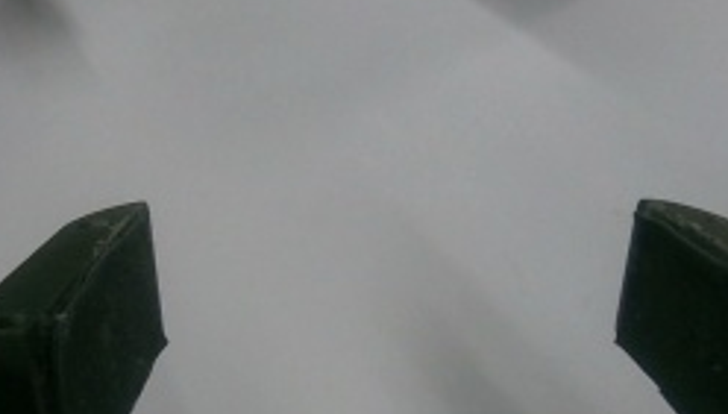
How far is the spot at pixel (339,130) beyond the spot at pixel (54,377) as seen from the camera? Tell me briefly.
Estimated 0.155 metres.
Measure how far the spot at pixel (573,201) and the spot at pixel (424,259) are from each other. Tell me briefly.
It comes to 0.046 metres.
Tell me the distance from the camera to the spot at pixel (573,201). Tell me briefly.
Estimated at 0.186 metres.
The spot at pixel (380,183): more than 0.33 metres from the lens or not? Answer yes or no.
No.
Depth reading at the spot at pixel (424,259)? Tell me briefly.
0.185 metres from the camera.
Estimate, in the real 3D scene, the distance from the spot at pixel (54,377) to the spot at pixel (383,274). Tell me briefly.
That's roughly 0.123 metres.
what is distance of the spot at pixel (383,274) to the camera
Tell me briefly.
It's about 0.185 metres away.
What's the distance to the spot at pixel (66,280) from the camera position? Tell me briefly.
The depth is 0.075 metres.
